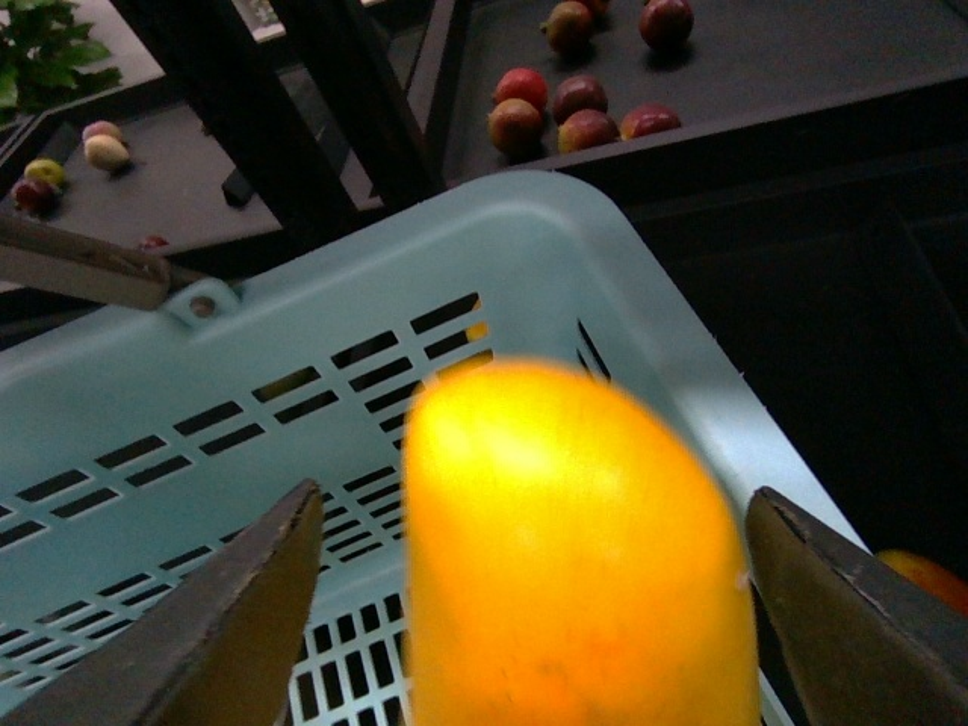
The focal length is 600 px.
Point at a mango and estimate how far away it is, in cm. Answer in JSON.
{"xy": [575, 560], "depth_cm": 8.8}
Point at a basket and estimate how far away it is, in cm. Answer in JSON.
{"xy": [377, 286], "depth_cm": 19.3}
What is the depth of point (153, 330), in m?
0.181
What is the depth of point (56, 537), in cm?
22.7
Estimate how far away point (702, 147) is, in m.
0.662
